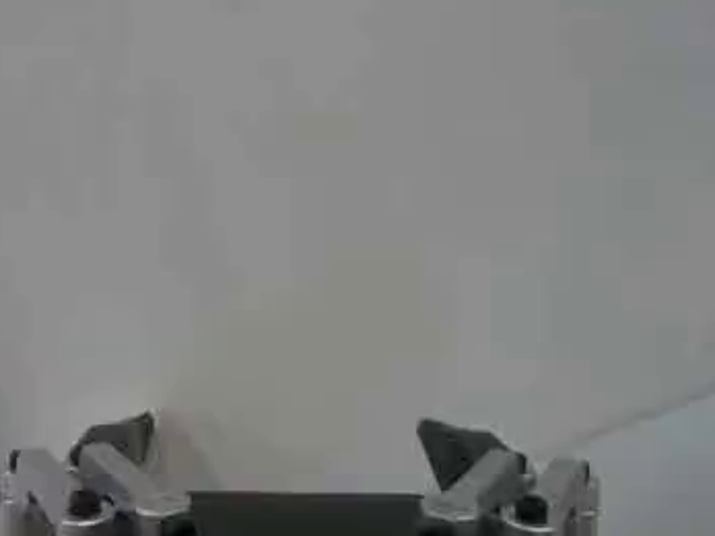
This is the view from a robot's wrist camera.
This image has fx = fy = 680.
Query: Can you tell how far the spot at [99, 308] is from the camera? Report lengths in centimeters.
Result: 72.5cm.
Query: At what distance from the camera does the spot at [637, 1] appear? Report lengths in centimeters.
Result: 63.9cm.
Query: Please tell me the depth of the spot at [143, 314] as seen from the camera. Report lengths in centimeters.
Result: 72.4cm.
